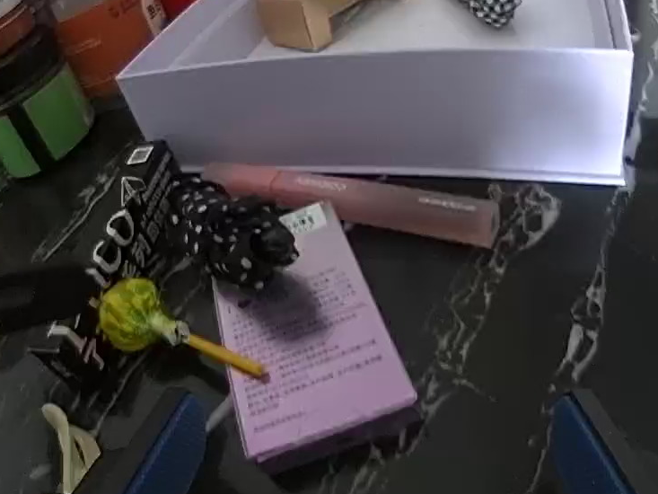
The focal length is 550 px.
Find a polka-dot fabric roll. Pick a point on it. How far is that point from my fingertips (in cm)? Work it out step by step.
Where the fingertips would meet: at (383, 396), depth: about 12.9 cm
Polka-dot fabric roll: at (238, 241), depth: about 16.1 cm
Ahead = object depth - fingertip depth = 16.1 - 12.9 = 3.2 cm
Right of the fingertips: about -4.3 cm
Down from the fingertips: about -3.7 cm
Straight-line distance = sqrt(ahead^2 + right^2 + down^2) = sqrt(3.2^2 + (-4.3)^2 + (-3.7)^2) = 6.5 cm
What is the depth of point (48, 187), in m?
0.29
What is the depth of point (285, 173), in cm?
22.5
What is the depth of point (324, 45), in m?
0.32
